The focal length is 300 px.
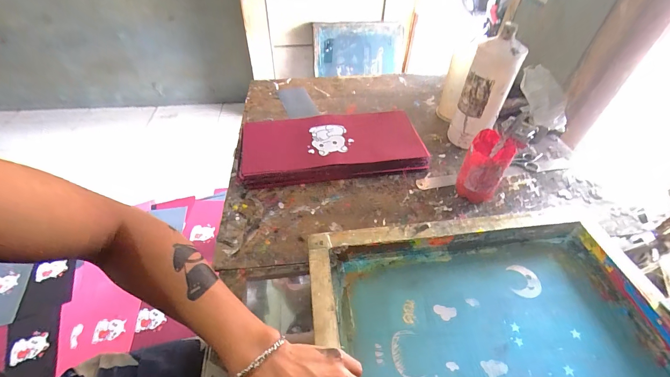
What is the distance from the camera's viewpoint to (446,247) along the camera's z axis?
0.48 meters

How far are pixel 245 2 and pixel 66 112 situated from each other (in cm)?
124.3

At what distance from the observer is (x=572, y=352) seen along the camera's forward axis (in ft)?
1.24

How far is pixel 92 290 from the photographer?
104.9 centimetres

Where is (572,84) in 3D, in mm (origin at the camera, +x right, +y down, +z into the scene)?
(499, -219, 639)

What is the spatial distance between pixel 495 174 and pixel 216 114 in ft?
5.73

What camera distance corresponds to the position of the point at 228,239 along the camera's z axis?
493 millimetres

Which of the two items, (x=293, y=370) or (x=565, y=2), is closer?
(x=293, y=370)

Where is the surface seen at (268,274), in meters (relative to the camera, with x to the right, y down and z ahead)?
(-0.100, 0.129, 0.457)

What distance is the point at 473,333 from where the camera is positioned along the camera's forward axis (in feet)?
1.29

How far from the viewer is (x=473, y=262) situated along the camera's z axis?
0.47 m

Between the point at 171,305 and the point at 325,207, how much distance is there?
290mm

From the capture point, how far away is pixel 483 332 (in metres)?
0.40

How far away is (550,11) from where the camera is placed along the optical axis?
0.65 meters

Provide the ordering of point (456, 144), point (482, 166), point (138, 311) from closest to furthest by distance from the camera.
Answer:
point (482, 166)
point (456, 144)
point (138, 311)

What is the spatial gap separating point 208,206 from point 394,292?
1.11 m

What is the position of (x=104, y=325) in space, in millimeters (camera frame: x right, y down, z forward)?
(-741, 441, 977)

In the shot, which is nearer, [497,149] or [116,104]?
[497,149]

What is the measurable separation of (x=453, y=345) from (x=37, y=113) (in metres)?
2.36

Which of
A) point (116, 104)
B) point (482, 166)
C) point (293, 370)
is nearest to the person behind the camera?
point (293, 370)

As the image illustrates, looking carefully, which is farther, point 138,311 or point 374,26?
point 374,26

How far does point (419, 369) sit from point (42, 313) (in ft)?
4.24

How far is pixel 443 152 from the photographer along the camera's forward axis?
64.8 cm
